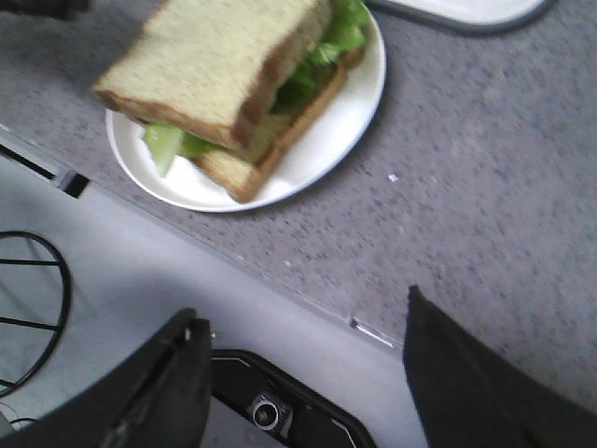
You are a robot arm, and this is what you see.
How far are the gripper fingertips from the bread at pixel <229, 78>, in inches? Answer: 6.2 inches
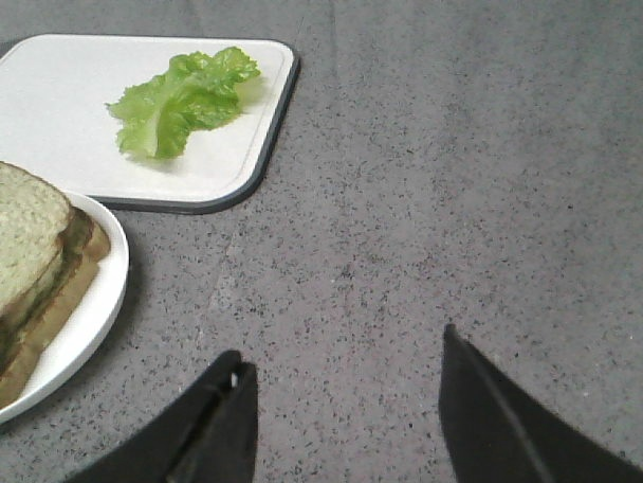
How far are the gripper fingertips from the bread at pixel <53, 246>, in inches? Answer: 10.3 inches
